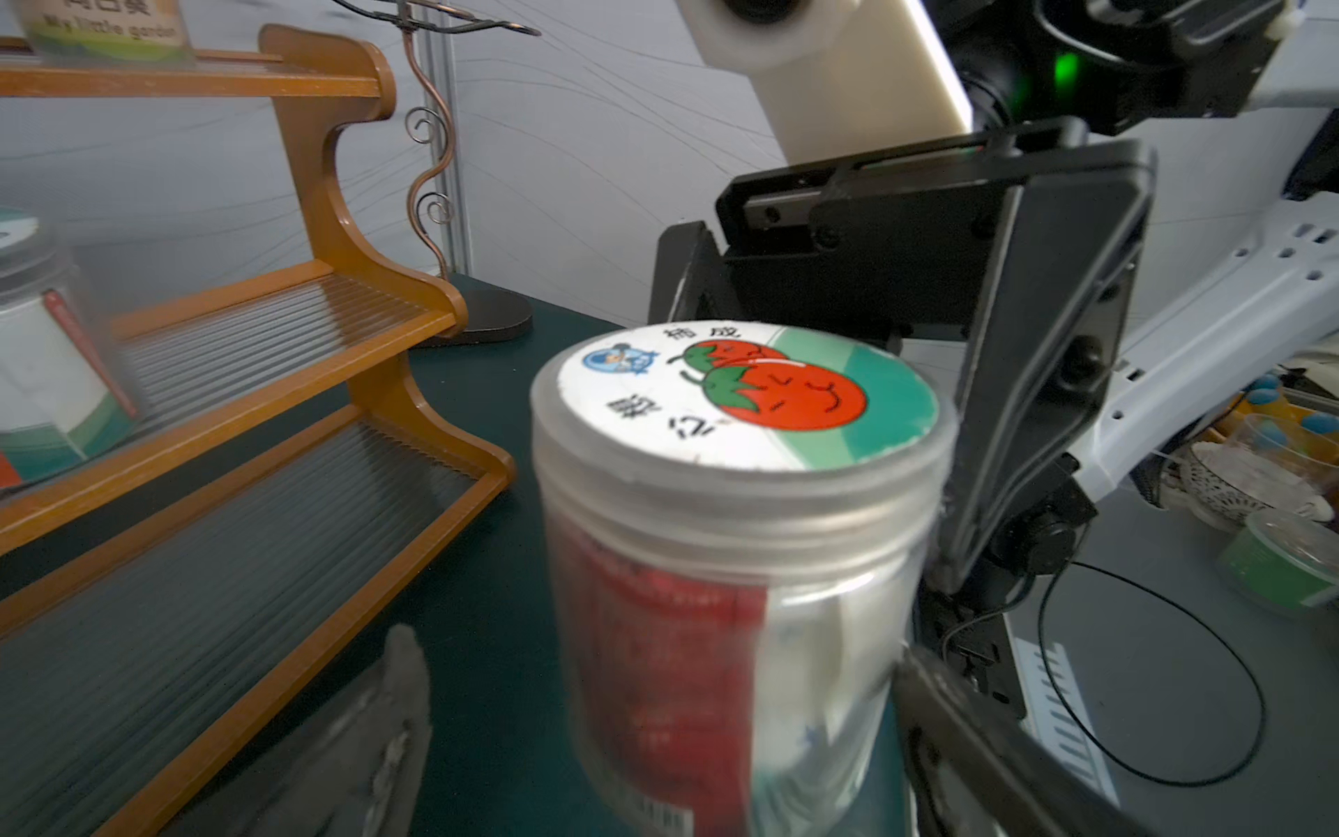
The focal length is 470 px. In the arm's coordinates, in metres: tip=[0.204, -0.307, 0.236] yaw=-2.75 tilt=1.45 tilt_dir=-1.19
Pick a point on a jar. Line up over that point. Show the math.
Jar: pixel (746, 451)
Spot straight below the gripper: (662, 669)
Gap right in the image ≈ 0.004 m
Gap up in the image ≈ -0.001 m
Image right, in the arm's axes = (cos(yaw), sin(yaw)) = (cos(-2.75), sin(-2.75)) = (-0.924, -0.382)
Image up, in the arm's axes = (-sin(yaw), cos(yaw)) = (0.382, -0.924)
Move = gap right × image right + gap up × image up = 0.004 × (-0.924, -0.382) + (-0.001) × (0.382, -0.924) = (-0.004, -0.001) m
Target = tip + move = (0.204, -0.307) + (-0.004, -0.001) = (0.200, -0.308) m
Length of the move = √((-0.004)² + (-0.001)²) = 0.004 m
Lined up before moving (within 0.02 m)? 0.004 < 0.02, so yes
